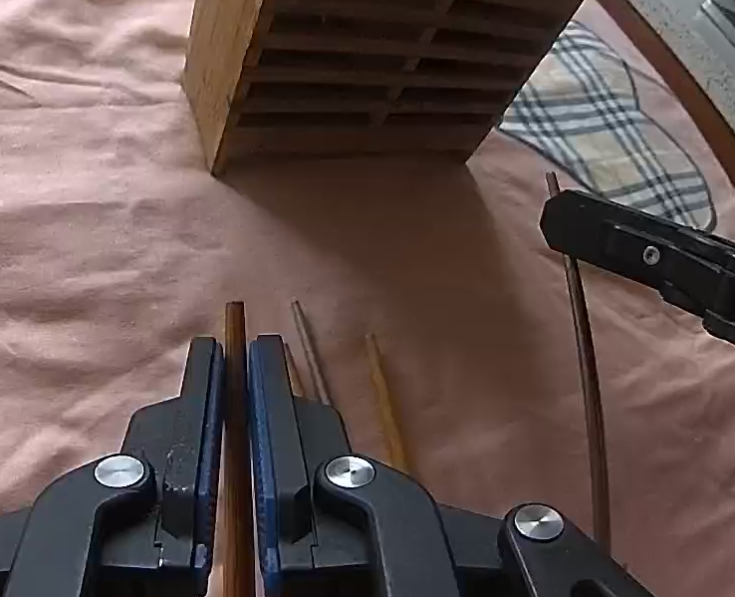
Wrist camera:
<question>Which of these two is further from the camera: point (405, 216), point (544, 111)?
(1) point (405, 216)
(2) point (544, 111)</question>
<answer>2</answer>
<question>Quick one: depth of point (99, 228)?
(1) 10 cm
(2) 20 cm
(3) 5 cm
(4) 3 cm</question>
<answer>2</answer>
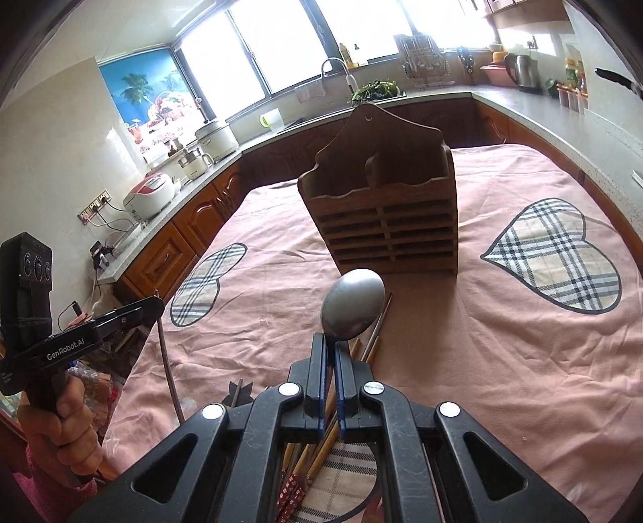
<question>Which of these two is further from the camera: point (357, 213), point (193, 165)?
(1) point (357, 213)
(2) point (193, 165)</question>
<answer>2</answer>
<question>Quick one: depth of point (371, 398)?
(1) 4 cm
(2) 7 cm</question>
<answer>2</answer>
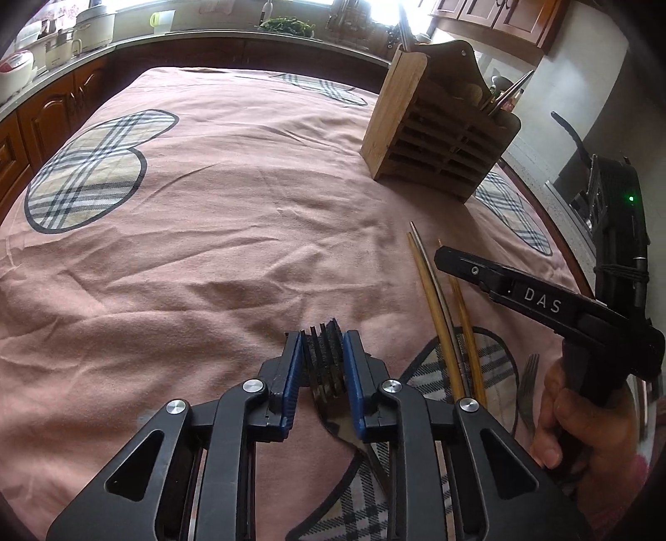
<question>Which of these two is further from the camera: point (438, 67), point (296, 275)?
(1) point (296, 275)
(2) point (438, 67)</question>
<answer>2</answer>
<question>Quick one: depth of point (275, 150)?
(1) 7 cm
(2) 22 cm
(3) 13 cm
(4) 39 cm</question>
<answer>2</answer>
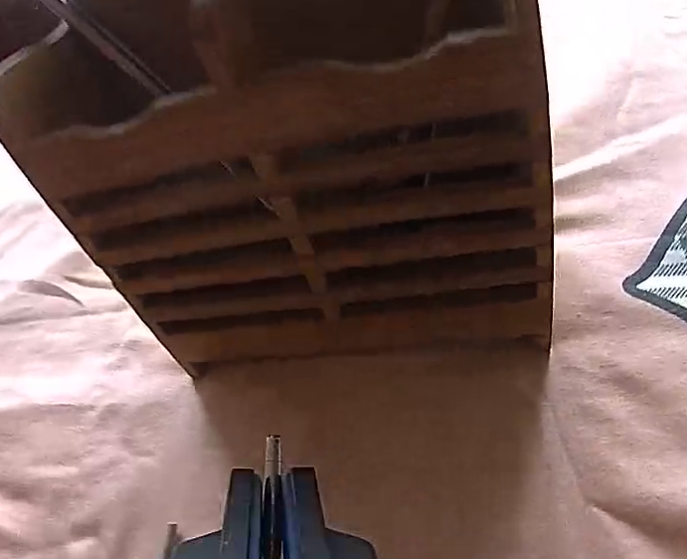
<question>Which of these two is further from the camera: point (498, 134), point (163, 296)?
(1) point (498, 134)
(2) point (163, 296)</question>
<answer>2</answer>
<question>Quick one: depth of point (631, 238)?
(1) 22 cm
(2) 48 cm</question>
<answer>1</answer>
